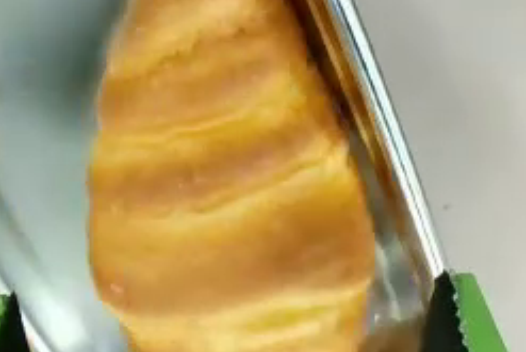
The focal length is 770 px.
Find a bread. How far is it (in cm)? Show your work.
Position in the image: (228, 214)
Endpoints: (90, 198), (363, 198)
Span in the image = 363 - 90 = 273 px
True span ≈ 6.1 cm
Depth = focal length * true span / span in the image = 770 * 6.1 / 273 = 17.2 cm
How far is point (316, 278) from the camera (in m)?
0.17
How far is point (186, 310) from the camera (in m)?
0.17
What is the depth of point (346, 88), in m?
0.17
